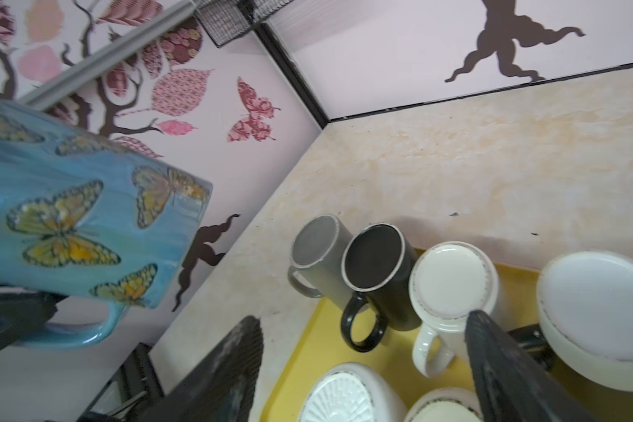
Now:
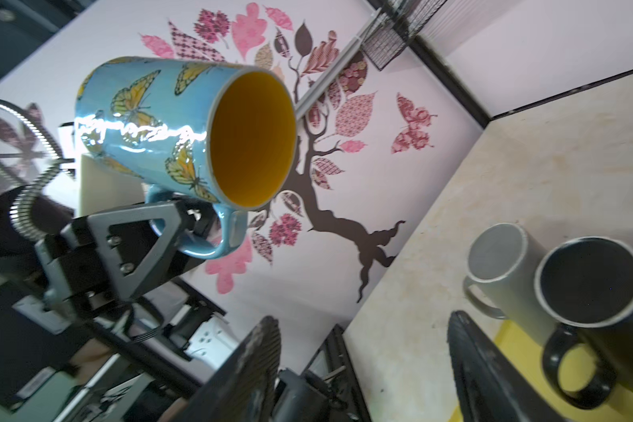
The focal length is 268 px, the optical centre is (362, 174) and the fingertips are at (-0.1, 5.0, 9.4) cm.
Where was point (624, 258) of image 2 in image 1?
[396, 237]
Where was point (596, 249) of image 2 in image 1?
[381, 232]
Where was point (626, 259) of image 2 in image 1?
[397, 238]
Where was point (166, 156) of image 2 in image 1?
out of view
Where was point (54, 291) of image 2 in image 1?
out of view
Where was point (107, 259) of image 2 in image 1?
out of view
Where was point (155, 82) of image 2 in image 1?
out of view
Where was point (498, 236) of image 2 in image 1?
[317, 226]
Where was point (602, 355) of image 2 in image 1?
[379, 309]
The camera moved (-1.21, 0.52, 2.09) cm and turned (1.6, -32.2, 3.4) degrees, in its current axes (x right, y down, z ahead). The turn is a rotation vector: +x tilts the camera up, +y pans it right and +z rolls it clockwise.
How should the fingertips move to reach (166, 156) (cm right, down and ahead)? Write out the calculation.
Same point in image 1: out of view, so can't triangulate
Depth by eye ≈ 14.9 cm
Right of the camera = (x − centre x) × depth / focal length = (166 − 362) × 14.9 / 268 = -10.9 cm
Down from the camera = (y − centre y) × depth / focal length = (156 − 174) × 14.9 / 268 = -1.0 cm
From the fingertips = (right, down, depth) − fingertips = (-10.9, -1.0, 14.9) − (-0.1, 5.0, 9.4) = (-10.8, -6.0, 5.5) cm
Between the fingers? no
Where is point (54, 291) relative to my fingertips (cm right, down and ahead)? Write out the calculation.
Same point in image 1: out of view, so can't triangulate
Depth by eye ≈ 18.9 cm
Right of the camera ≈ -21.7 cm
Down from the camera ≈ 7.8 cm
From the fingertips = (right, down, depth) − fingertips = (-21.7, 7.8, 18.9) − (-0.1, 5.0, 9.4) = (-21.6, 2.8, 9.5) cm
Between the fingers? no
